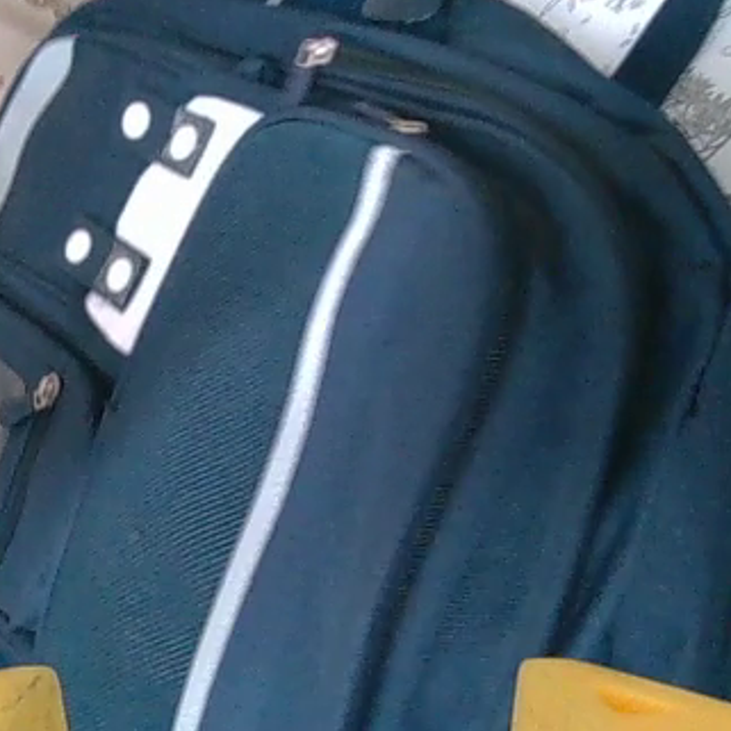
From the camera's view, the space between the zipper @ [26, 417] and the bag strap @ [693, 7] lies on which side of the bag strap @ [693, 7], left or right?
left
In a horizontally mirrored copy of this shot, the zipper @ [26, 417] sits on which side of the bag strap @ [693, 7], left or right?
right
